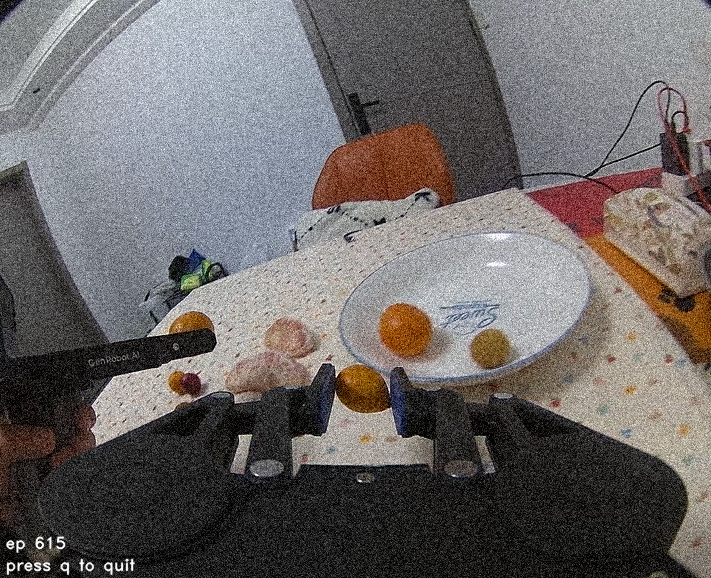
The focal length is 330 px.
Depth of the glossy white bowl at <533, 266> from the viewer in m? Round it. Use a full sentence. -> As far as I can tell, the glossy white bowl at <533, 266> is 0.3 m from the camera.
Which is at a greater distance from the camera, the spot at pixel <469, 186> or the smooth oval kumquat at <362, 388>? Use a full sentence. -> Comparing how far the spot at pixel <469, 186> and the smooth oval kumquat at <362, 388> are from the camera, the farther is the spot at pixel <469, 186>.
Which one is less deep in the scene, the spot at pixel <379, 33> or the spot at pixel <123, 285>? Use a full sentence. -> Of the spot at pixel <379, 33> and the spot at pixel <123, 285>, the lower depth value goes to the spot at pixel <379, 33>.
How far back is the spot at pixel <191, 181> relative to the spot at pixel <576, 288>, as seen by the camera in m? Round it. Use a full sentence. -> With the spot at pixel <576, 288> set to zero depth, the spot at pixel <191, 181> sits at 1.5 m.
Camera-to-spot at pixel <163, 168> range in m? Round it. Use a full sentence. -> As far as I can tell, the spot at pixel <163, 168> is 1.7 m from the camera.
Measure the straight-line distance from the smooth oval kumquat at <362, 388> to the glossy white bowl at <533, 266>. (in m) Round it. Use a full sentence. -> The direct distance between the smooth oval kumquat at <362, 388> and the glossy white bowl at <533, 266> works out to 0.2 m.
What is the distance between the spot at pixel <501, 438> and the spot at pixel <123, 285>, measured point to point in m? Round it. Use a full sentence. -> The segment joining the spot at pixel <501, 438> and the spot at pixel <123, 285> has a length of 2.8 m.
